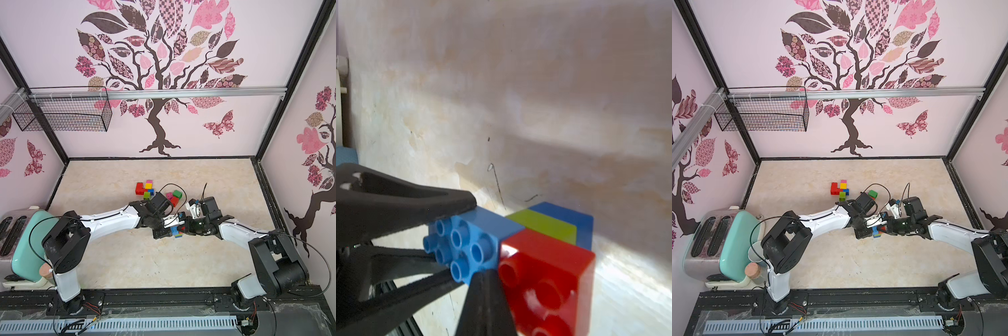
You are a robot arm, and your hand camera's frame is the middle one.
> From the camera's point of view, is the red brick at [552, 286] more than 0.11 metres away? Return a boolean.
False
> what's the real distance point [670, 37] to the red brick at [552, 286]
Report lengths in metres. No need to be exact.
0.10
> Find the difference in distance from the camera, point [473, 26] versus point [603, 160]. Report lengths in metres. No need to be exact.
0.05
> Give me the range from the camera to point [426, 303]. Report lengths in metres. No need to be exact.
0.11
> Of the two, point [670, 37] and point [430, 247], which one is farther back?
point [430, 247]
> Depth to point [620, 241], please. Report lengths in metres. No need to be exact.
0.12
